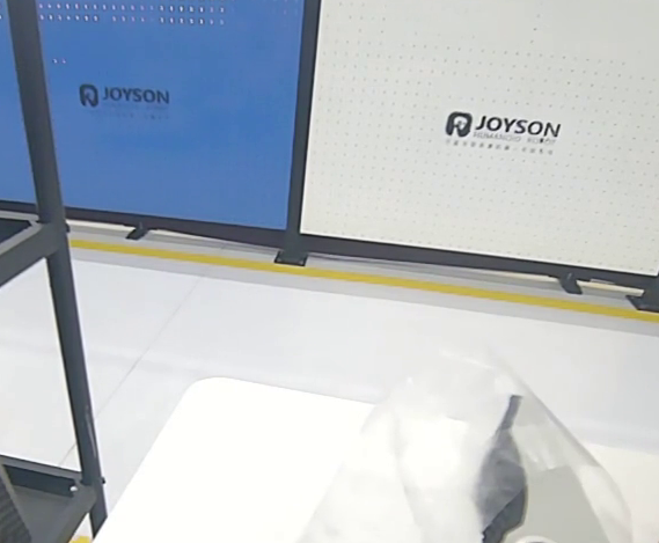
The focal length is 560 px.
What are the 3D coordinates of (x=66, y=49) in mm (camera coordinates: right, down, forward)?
(-1055, -906, 2251)

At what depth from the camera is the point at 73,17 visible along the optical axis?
2.214 meters

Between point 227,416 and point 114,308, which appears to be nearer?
point 227,416

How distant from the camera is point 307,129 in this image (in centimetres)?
233.4

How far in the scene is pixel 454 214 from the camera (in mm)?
2438

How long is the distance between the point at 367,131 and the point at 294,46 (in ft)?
1.365

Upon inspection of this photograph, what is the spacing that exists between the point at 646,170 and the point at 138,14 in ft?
6.561

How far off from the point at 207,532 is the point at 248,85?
215.8 centimetres

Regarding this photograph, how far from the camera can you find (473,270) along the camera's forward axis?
2591mm

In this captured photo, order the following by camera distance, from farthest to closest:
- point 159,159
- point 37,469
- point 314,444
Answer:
point 159,159
point 37,469
point 314,444

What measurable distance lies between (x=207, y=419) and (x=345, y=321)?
5.299 ft

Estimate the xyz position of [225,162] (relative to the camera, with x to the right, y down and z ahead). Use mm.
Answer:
(-433, -453, 2388)

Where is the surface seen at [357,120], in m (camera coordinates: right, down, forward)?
(0.098, -0.571, 2.317)

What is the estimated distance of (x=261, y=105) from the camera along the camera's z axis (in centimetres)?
230.9

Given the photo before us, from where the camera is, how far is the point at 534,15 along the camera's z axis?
217.4 cm

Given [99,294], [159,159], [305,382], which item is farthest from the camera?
[159,159]

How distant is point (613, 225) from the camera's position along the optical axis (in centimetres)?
241.7

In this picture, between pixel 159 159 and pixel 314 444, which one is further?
pixel 159 159

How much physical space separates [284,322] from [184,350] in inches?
15.59

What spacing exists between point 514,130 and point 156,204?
1455 mm

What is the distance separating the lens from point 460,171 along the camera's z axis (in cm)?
237.4

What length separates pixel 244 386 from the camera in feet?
1.600
